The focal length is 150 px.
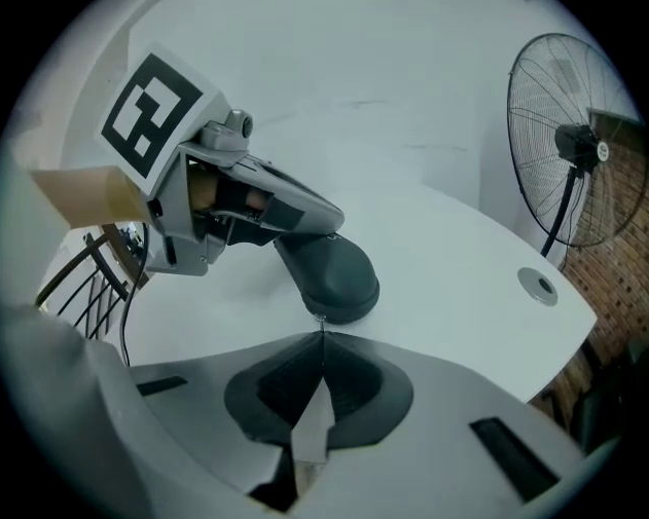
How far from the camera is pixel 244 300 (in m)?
0.19

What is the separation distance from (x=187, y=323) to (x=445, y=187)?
32.71 inches

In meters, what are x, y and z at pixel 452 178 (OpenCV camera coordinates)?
(0.498, -0.317, 0.461)

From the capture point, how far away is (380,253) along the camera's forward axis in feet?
0.70

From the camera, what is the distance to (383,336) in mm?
122

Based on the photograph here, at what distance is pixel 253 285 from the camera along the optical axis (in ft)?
0.68

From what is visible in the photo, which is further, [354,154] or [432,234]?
[354,154]

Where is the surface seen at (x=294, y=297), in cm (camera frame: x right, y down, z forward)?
(-3.5, 4.5, 17.8)

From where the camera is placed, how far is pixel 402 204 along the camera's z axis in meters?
0.35

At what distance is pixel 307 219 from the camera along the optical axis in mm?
111

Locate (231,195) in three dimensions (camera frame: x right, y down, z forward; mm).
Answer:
(-58, -40, 85)

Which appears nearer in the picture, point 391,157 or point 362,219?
point 362,219

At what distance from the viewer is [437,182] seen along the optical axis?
18.88 inches

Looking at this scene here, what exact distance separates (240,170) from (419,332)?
178 mm

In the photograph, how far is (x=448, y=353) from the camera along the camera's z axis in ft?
0.31

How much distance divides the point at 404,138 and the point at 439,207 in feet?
1.00

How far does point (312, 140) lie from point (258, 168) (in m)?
0.47

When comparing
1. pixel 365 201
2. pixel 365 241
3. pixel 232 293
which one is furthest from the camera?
pixel 365 201

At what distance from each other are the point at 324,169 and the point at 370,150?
0.557ft

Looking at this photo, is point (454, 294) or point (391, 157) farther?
point (391, 157)

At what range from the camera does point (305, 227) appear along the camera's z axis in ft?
0.38

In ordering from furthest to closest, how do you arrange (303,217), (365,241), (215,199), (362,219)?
1. (362,219)
2. (365,241)
3. (303,217)
4. (215,199)
